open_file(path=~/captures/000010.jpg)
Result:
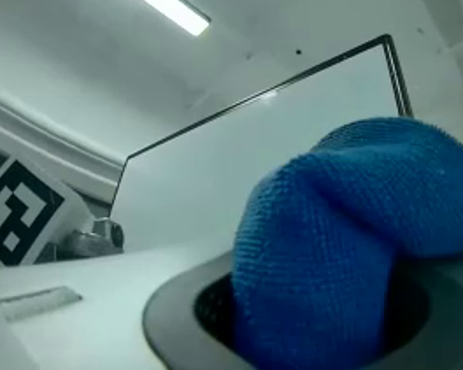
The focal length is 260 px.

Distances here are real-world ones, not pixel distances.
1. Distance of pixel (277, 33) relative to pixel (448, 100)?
2.28 meters.
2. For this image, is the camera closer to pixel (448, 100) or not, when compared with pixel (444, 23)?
No.
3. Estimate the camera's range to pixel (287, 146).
0.52 meters.
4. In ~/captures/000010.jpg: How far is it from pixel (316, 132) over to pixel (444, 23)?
2.28 meters.
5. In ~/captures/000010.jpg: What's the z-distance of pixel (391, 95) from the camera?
0.35 meters.
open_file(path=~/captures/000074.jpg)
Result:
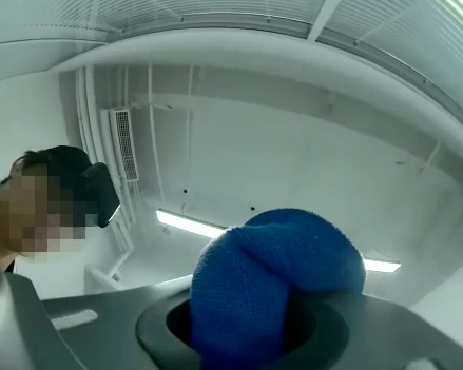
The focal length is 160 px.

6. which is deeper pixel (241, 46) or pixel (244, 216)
Pixel (244, 216).
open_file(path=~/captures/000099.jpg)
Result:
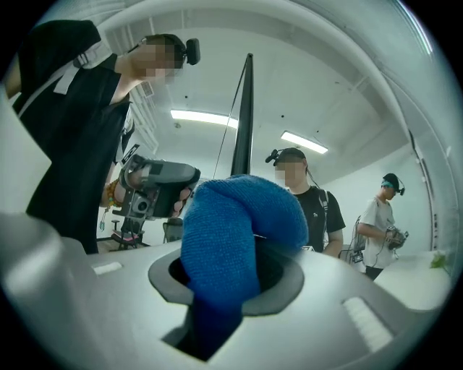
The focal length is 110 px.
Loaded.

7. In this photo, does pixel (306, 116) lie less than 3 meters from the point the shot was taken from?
Yes.
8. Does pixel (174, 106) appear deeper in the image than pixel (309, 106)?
Yes.
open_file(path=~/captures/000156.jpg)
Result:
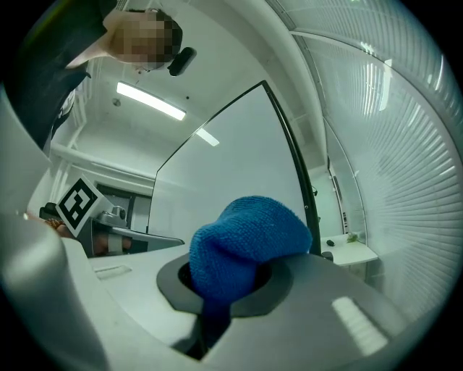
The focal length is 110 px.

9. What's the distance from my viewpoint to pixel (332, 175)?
1.83 meters.
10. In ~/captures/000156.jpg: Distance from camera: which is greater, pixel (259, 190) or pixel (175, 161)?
Pixel (175, 161).
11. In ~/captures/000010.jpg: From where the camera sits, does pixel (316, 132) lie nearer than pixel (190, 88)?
Yes.
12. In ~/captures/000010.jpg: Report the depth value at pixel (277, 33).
2.05 meters.
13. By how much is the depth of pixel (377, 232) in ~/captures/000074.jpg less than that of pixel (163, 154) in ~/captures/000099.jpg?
0.90 meters.
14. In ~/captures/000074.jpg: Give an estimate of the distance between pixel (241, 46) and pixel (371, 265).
2.28 meters.
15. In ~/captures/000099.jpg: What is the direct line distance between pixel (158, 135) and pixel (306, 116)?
3.30 meters.
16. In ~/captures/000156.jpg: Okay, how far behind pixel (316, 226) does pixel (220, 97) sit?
1.44 meters.
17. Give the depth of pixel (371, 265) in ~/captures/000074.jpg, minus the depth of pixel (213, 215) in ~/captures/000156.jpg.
0.91 meters.
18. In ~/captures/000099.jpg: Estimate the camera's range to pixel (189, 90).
1.54 meters.
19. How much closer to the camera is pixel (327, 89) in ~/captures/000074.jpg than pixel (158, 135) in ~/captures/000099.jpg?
1.11 meters.
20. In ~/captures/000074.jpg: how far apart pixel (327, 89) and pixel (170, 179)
2.08 meters.
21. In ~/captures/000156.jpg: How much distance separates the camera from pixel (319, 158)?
2.23 meters.
